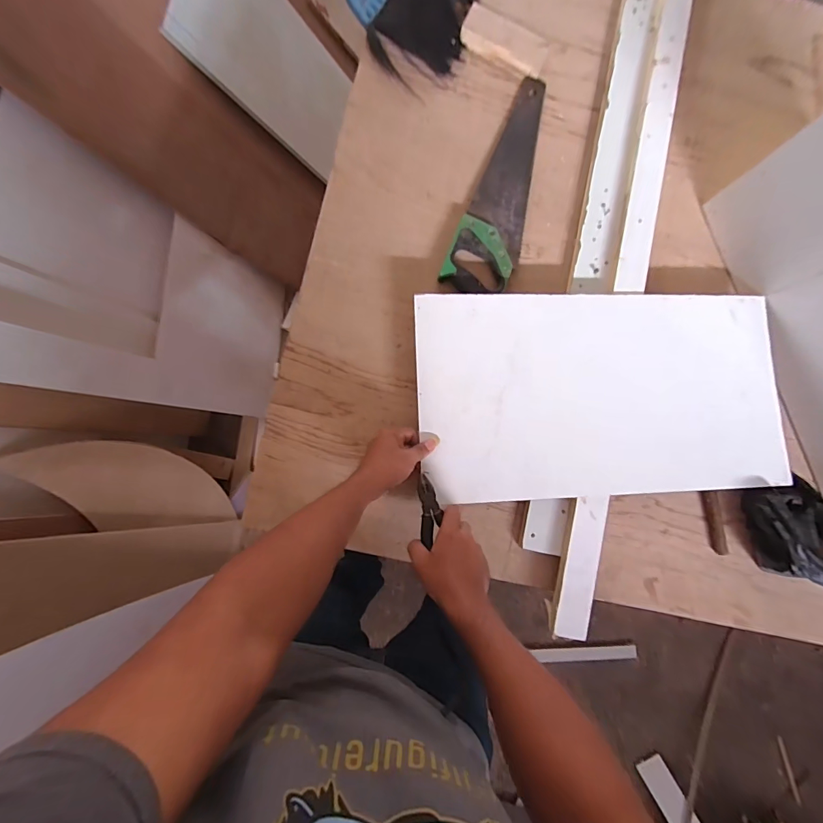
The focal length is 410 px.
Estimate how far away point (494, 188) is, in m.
0.691
